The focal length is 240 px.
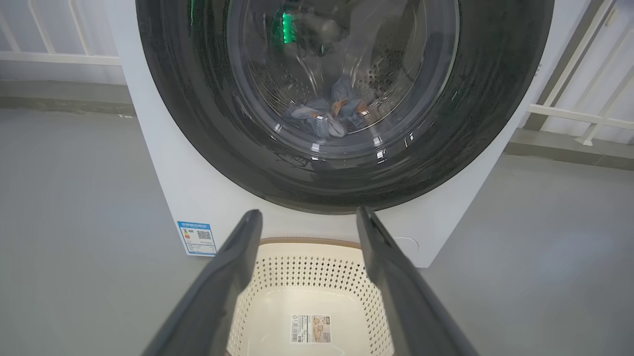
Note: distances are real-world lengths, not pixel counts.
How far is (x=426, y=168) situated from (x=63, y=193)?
34.68 inches

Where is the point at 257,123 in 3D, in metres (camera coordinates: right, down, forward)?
(-0.084, -0.071, 0.353)

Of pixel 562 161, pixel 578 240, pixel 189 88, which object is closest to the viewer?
pixel 189 88

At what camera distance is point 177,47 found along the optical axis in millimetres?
267

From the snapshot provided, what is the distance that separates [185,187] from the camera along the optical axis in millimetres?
413

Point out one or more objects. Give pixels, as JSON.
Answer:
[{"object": "clothes", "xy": [329, 113]}]

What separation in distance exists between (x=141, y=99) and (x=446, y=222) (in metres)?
0.553

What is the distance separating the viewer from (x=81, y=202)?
0.601 m

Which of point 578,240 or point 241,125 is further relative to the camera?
point 578,240

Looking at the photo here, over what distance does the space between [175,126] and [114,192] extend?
18.38 inches

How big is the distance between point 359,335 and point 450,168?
342mm

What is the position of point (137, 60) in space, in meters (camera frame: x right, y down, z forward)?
(-0.222, -0.141, 0.293)

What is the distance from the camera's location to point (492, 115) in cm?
30.3

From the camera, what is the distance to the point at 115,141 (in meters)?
0.794

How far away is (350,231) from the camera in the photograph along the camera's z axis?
483 millimetres

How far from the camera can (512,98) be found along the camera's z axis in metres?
0.288

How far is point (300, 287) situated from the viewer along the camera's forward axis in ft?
1.658

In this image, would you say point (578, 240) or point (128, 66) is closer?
point (128, 66)
